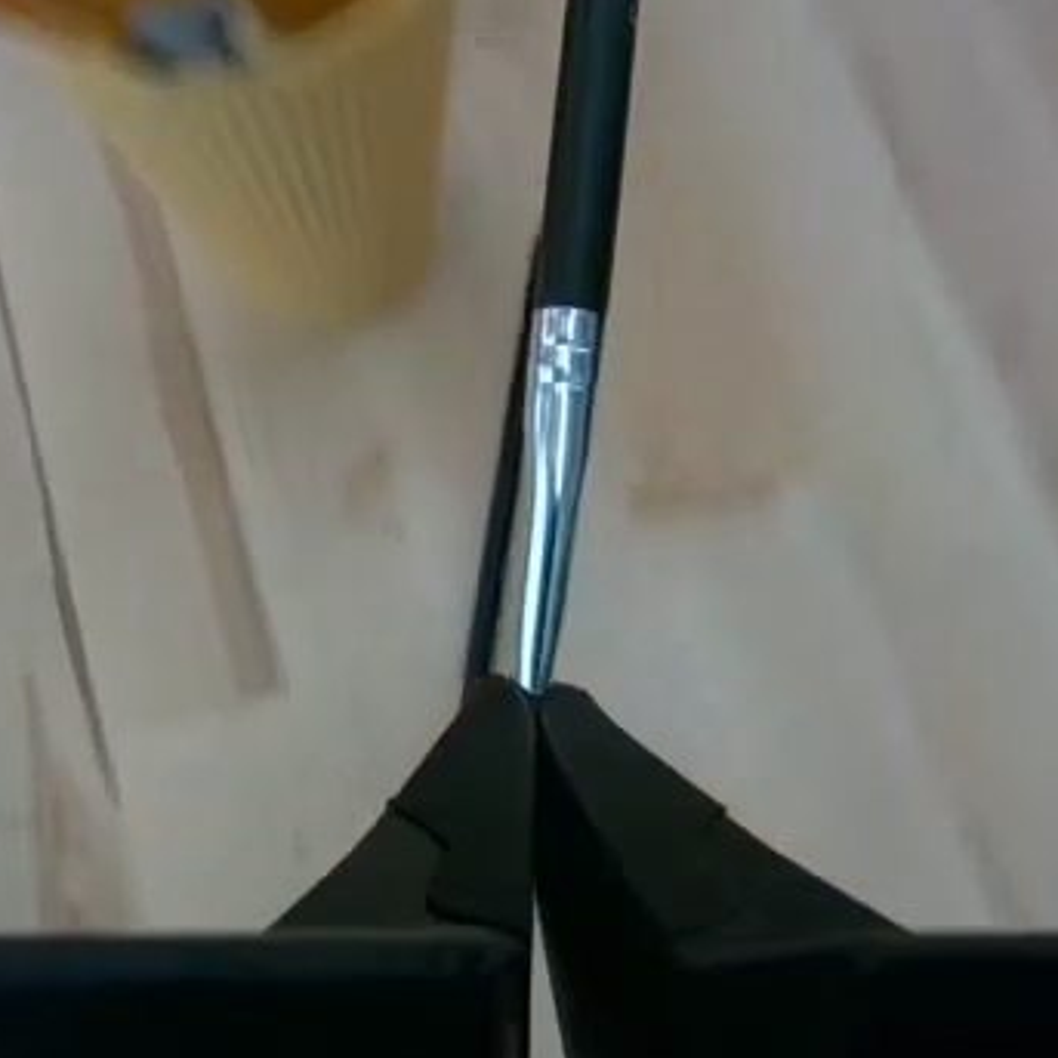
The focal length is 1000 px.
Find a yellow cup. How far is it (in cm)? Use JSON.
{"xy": [279, 146], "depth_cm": 16.3}
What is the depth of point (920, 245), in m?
0.243
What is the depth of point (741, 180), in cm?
25.0
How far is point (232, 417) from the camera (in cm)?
24.4
